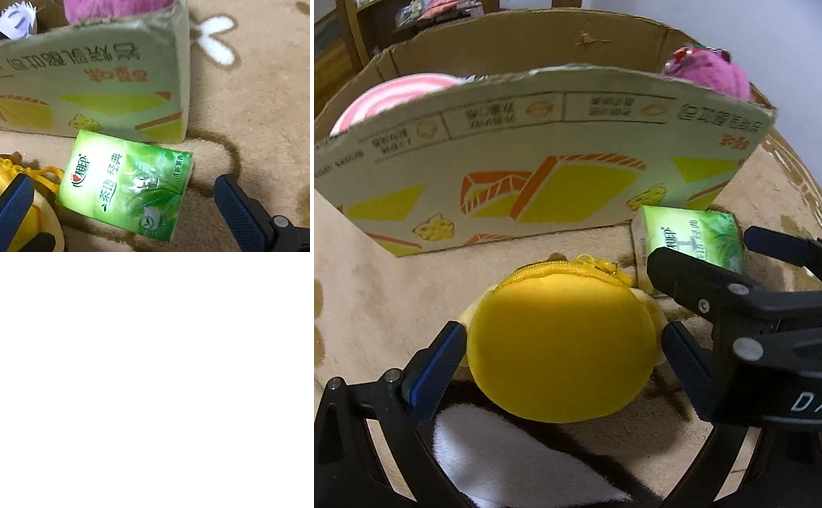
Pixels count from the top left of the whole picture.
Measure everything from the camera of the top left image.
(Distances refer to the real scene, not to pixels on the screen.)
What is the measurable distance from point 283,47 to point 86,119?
0.609ft

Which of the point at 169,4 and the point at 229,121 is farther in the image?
the point at 229,121

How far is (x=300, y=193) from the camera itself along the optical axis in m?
0.13

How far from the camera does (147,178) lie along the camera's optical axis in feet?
0.38

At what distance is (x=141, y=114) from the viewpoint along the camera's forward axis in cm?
11.1

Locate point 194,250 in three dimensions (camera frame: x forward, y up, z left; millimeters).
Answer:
(124, -82, -28)

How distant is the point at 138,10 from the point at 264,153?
0.13 m

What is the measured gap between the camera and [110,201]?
0.372 feet

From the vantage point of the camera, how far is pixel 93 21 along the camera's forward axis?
5.8cm

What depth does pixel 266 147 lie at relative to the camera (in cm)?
14.3

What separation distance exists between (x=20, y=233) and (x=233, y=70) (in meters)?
0.20

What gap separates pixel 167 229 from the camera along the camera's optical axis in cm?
10.6

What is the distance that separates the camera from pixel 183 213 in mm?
134

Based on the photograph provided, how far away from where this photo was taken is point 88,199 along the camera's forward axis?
0.379 ft

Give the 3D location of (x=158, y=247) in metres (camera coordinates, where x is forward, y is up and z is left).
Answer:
(0.128, -0.080, -0.005)

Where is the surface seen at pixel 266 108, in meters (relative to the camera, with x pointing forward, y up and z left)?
(0.153, 0.012, -0.088)

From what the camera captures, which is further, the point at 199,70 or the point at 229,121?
the point at 199,70

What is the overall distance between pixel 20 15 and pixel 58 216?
19.5cm

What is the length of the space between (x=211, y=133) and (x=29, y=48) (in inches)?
4.96

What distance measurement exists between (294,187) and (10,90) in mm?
194

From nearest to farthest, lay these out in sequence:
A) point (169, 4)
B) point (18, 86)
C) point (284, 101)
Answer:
1. point (169, 4)
2. point (18, 86)
3. point (284, 101)

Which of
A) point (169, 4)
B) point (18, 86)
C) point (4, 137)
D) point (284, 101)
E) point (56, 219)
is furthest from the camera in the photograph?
point (4, 137)

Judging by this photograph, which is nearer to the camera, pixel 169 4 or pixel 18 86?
pixel 169 4
